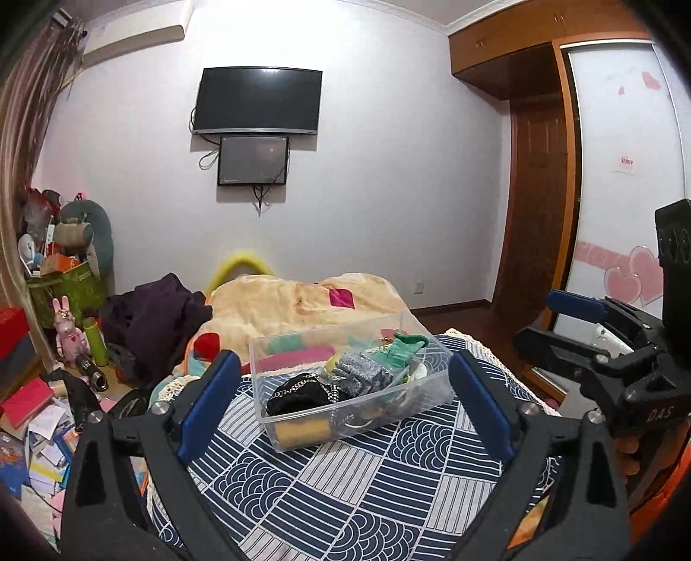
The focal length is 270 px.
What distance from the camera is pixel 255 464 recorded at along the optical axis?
0.24 m

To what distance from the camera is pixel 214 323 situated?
69.8 cm

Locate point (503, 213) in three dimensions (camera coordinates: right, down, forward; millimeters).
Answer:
(1471, -607, 2108)

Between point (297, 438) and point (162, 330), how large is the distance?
0.54 metres

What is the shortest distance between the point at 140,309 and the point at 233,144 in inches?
41.68

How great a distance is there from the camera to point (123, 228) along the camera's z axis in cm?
119.7

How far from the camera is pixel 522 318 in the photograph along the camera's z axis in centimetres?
192.8

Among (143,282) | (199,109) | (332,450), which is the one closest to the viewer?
(332,450)

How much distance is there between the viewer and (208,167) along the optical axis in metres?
1.31

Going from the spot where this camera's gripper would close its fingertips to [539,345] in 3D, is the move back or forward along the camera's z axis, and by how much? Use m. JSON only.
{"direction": "back", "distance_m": 0.032}

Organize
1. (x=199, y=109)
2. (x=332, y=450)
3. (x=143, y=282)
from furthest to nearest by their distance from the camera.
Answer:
(x=143, y=282), (x=199, y=109), (x=332, y=450)

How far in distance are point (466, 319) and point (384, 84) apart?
199.8 centimetres

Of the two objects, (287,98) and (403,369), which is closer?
(403,369)

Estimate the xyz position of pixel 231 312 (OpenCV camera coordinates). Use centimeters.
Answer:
(-35.3, 10.4, 76.3)

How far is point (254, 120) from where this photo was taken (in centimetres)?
124.8

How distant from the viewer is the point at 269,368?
39.5cm

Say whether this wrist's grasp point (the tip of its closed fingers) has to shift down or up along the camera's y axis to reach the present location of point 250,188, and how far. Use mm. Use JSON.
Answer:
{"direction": "up", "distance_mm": 571}

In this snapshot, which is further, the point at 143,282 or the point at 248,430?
the point at 143,282

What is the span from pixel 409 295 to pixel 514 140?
1751 mm

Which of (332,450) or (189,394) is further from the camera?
(332,450)

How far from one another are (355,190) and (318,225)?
335 millimetres

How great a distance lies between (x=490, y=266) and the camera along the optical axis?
2.31 m

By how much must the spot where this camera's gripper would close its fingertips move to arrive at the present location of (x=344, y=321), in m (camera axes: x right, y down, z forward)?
(-0.004, 0.089, 0.640)

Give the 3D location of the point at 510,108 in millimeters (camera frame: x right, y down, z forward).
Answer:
(1551, -1609, 1757)

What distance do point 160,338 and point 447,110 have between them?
226.4 centimetres

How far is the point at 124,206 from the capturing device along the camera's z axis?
3.813ft

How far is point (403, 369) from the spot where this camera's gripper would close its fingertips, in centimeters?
20.6
